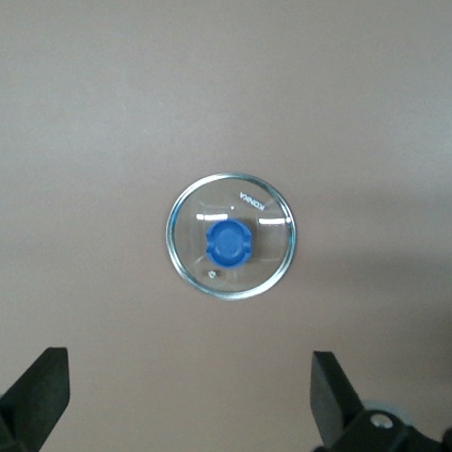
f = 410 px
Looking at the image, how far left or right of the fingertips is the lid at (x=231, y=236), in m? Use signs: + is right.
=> 0.028
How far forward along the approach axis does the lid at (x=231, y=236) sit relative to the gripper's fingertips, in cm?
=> 34.1
